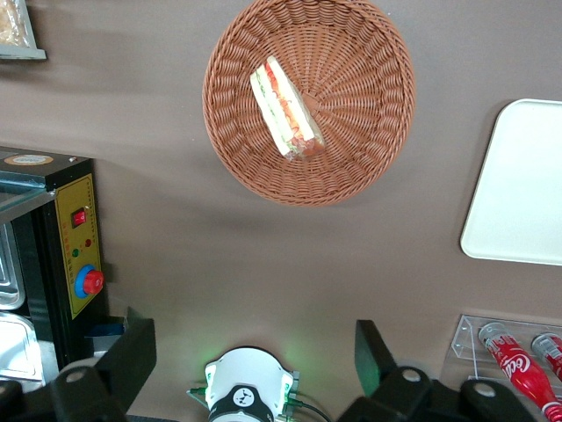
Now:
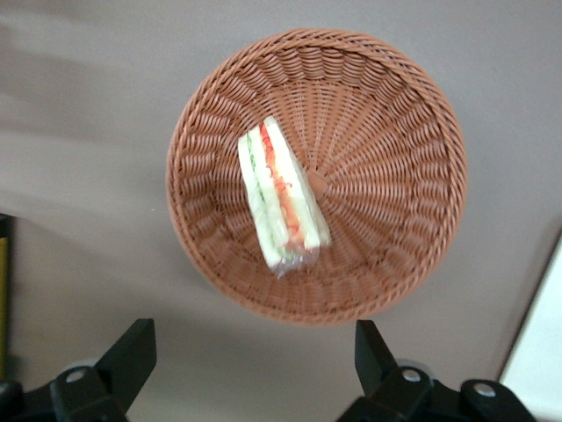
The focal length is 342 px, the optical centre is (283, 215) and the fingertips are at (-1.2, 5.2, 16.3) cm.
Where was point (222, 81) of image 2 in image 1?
[234, 33]
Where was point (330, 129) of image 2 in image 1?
[315, 60]
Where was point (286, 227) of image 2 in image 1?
[291, 129]
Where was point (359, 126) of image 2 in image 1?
[336, 55]
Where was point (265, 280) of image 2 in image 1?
[281, 178]
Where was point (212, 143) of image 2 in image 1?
[231, 82]
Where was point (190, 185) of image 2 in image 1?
[220, 114]
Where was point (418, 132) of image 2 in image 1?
[379, 54]
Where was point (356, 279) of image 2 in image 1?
[347, 170]
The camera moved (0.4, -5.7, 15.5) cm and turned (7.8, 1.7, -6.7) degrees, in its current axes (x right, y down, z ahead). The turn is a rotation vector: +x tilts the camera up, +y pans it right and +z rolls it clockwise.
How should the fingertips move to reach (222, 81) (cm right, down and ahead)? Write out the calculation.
Match in image 1: (234, 33)
Lens distortion: small
Without the rotation = (234, 33) rotated by (-7.8, -1.7, 6.7) degrees = (245, 84)
Parallax in x = 245 - 222 = 23 px
Pixels from centre = 245 - 283 = -38 px
Depth = (focal length * move right - pixels from centre * move ahead) / parallax = (342 * 0.4 - (-38) * 15.5) / 23 = (136.8 - (-589)) / 23 = 725.8 / 23 = 31.6 cm
Right of the camera = (x - centre x) * depth / focal length = (222 - 283) * 31.6 / 342 = -5.6 cm
Down from the camera = (y - centre y) * depth / focal length = (81 - 215) * 31.6 / 342 = -12.4 cm
From the fingertips = (right, down, depth) - fingertips = (-5.6, -12.4, 31.6) - (-1.2, 5.2, 16.3) = (-4.4, -17.6, 15.3) cm
Between the fingers? no
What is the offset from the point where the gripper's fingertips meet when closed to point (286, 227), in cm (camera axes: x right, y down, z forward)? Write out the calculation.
Match in image 1: (291, 129)
Lens distortion: small
Without the rotation = (291, 129) rotated by (-7.8, -1.7, 6.7) degrees = (288, 178)
Parallax in y = 178 - 227 = -49 px
Pixels from centre = 178 - 215 = -37 px
Depth = (focal length * move down - pixels from centre * move ahead) / parallax = (342 * (-5.7) - (-37) * 15.5) / (-49) = (-1949.4 - (-573.5)) / (-49) = -1375.9 / (-49) = 28.1 cm
Right of the camera = (x - centre x) * depth / focal length = (286 - 283) * 28.1 / 342 = 0.2 cm
Down from the camera = (y - centre y) * depth / focal length = (227 - 215) * 28.1 / 342 = 1.0 cm
From the fingertips = (right, down, depth) - fingertips = (0.2, 1.0, 28.1) - (-1.2, 5.2, 16.3) = (1.4, -4.2, 11.8) cm
Between the fingers? no
